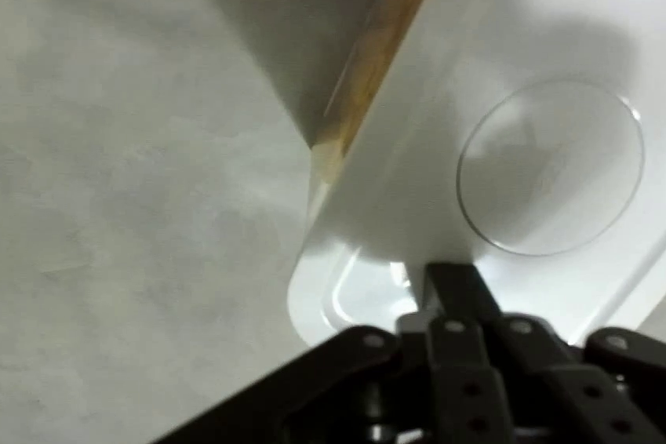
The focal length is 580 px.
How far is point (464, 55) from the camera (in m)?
0.14
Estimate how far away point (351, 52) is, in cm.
29.7
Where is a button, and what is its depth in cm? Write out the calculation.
Position in the image: (551, 168)
Edges: (493, 244), (606, 92)
Size in pixels = sqrt((606 - 493)^2 + (244 - 92)^2) = 189 px
True size ≈ 5.0 cm
Distance = focal length * true size / size in pixels = 580 * 5.0 / 189 = 15.3 cm
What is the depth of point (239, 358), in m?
0.38
